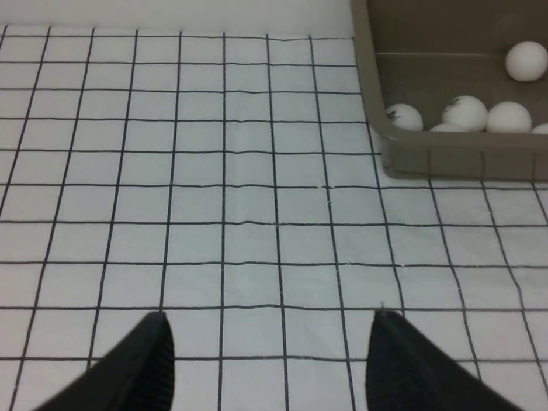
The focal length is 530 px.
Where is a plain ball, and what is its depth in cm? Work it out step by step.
Pixel: (526, 62)
Opposite edges: (527, 41), (527, 81)
Apparent span = 81 - 41 = 40 px
Real span ~ 4.0 cm
Depth = focal length * real span / apparent span = 530 * 4.0 / 40 = 53.0 cm
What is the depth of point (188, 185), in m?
0.484
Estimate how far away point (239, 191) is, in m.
0.483
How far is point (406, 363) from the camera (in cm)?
9.4
